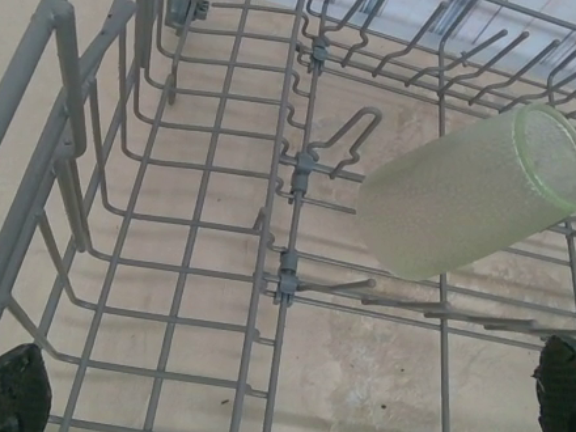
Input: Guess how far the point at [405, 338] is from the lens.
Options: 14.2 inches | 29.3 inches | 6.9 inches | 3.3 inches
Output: 14.2 inches
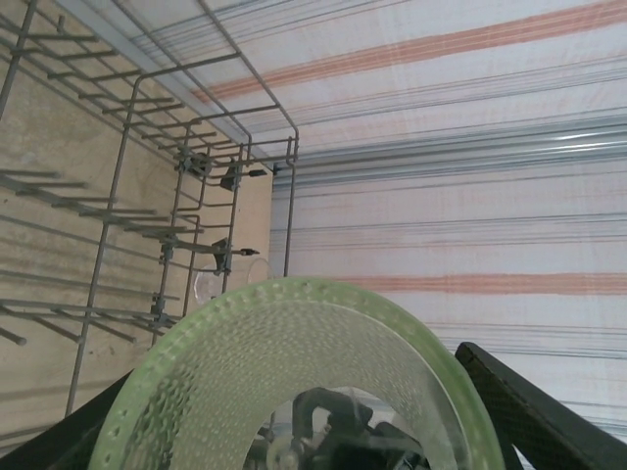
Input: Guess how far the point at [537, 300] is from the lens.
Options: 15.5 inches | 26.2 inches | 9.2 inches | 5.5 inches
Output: 26.2 inches
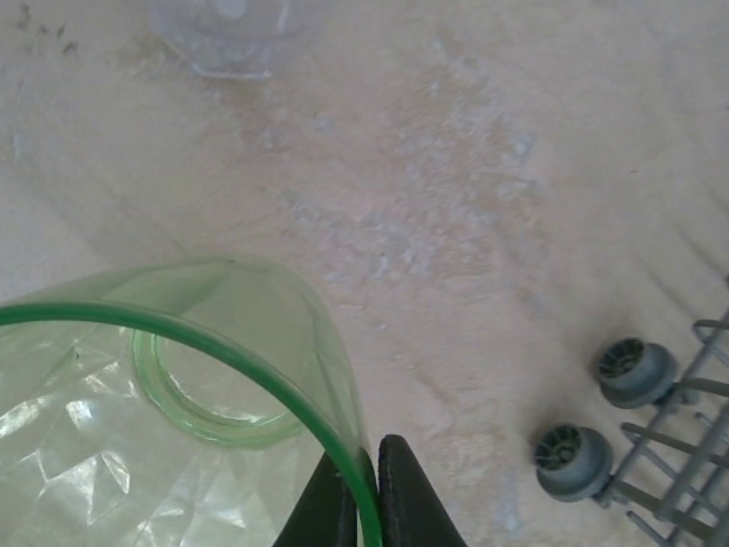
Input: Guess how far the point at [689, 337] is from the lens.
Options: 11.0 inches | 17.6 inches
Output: 11.0 inches
